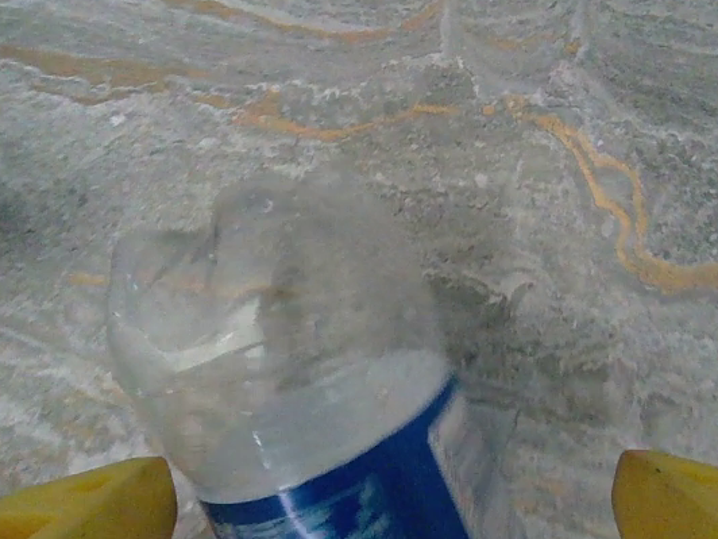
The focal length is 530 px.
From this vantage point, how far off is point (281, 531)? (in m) around 0.082 metres
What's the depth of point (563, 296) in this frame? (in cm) around 12.9 centimetres
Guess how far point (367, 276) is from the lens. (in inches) around 5.4 inches
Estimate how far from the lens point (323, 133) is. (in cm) around 13.6 centimetres
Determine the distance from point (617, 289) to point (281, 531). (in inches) around 3.7 inches
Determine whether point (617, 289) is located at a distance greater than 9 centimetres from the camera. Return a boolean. true
